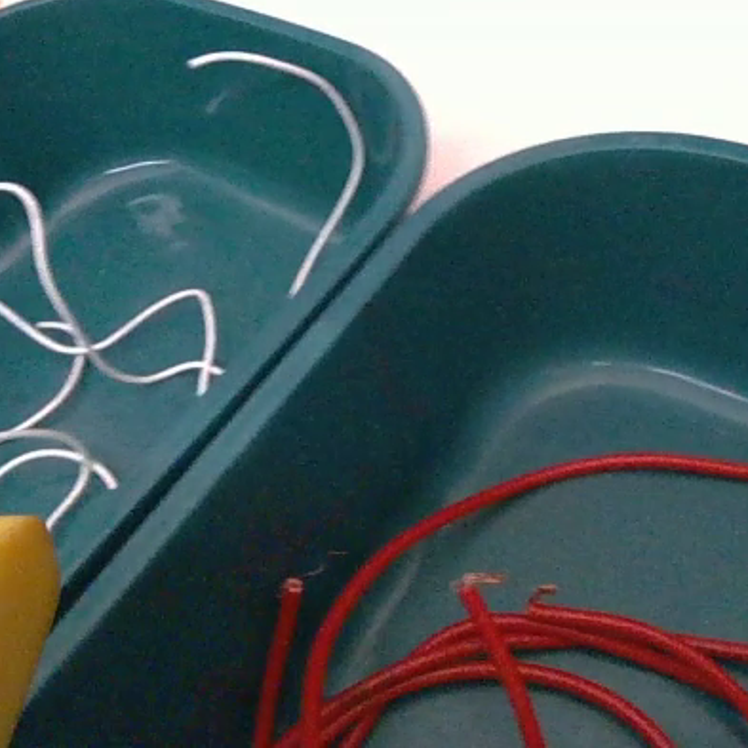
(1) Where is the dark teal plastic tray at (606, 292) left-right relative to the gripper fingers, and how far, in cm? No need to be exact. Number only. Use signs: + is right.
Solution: +4
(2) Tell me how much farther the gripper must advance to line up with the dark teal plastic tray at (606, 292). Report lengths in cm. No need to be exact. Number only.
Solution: 9
